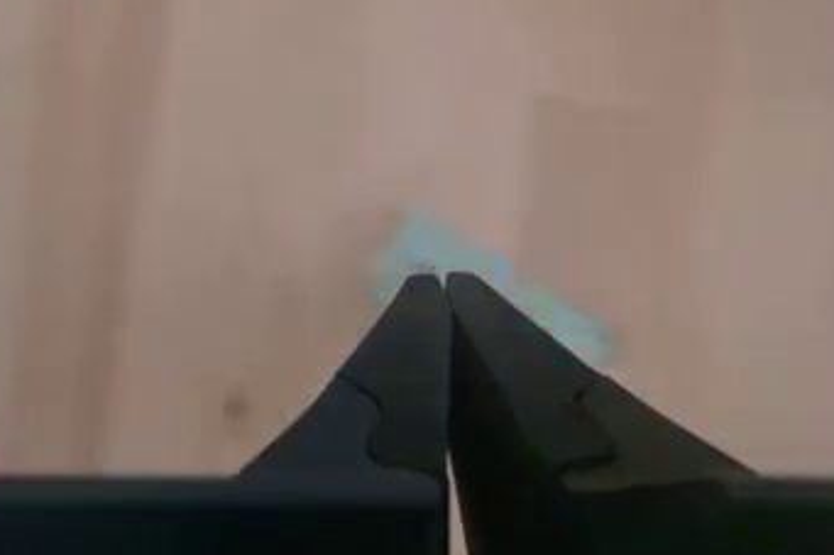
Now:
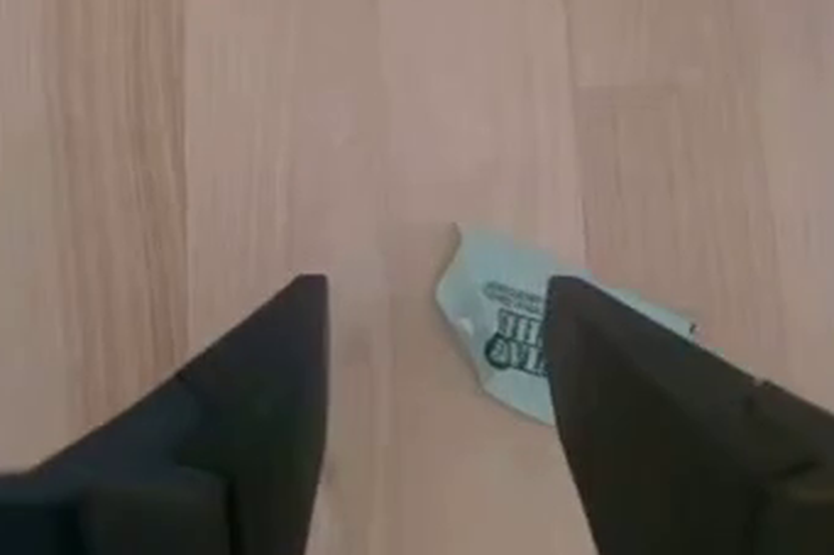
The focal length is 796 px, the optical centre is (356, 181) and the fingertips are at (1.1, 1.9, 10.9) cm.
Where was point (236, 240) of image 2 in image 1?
[189, 188]
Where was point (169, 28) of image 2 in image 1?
out of view
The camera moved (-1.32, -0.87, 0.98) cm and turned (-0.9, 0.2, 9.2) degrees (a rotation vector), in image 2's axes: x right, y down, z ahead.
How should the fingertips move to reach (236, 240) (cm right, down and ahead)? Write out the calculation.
Same point in image 1: (189, 188)
Lens distortion: small
Without the rotation = (189, 188) rotated by (0.9, -0.2, -9.2) degrees = (188, 202)
Parallax in x = 188 - 236 = -48 px
Pixels from centre = 188 - 356 = -168 px
Depth = (focal length × move right - pixels from centre × move ahead) / parallax = (796 × (-1.32) - (-168) × 0.98) / (-48) = (-1050.72 - (-164.64)) / (-48) = -886.08 / (-48) = 18.5 cm
Right of the camera = (x - centre x) × depth / focal length = (236 - 356) × 18.5 / 796 = -2.8 cm
Down from the camera = (y - centre y) × depth / focal length = (240 - 181) × 18.5 / 796 = 1.4 cm
From the fingertips = (right, down, depth) - fingertips = (-2.8, 1.4, 18.5) - (1.1, 1.9, 10.9) = (-3.9, -0.5, 7.6) cm
Between the fingers? no
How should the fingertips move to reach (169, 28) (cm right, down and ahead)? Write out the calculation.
Same point in image 1: out of view, so can't triangulate
Estimated depth ≈ 19.0 cm
Right of the camera = (x - centre x) × depth / focal length = (169 - 356) × 19.0 / 796 = -4.5 cm
Down from the camera = (y - centre y) × depth / focal length = (28 - 181) × 19.0 / 796 = -3.7 cm
From the fingertips = (right, down, depth) - fingertips = (-4.5, -3.7, 19.0) - (1.1, 1.9, 10.9) = (-5.6, -5.6, 8.1) cm
Between the fingers? no
